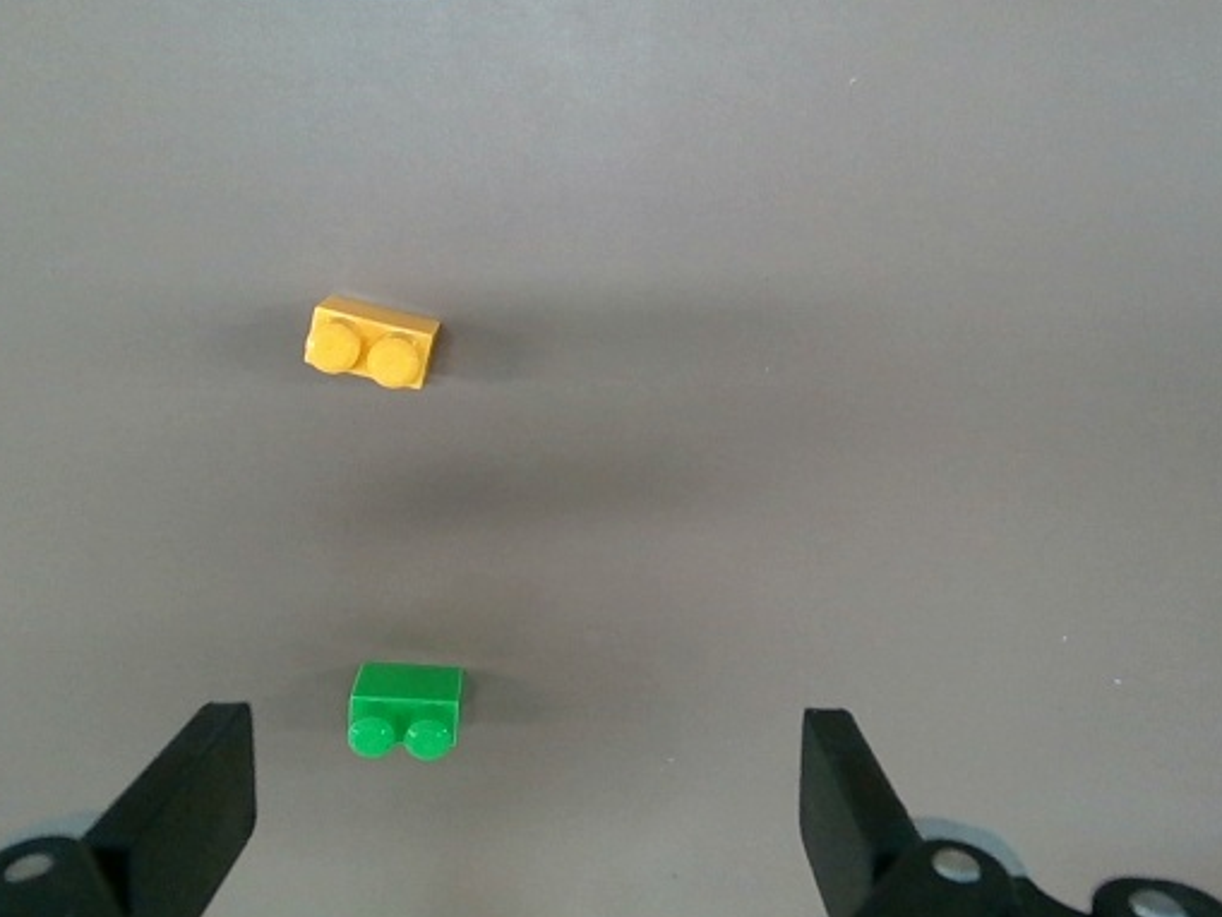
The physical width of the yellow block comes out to 3.8 centimeters.
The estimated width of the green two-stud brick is 6.3 centimeters.
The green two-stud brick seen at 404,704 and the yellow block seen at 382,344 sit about 21.6 centimeters from each other.
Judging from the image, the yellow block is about 6.0 centimeters long.
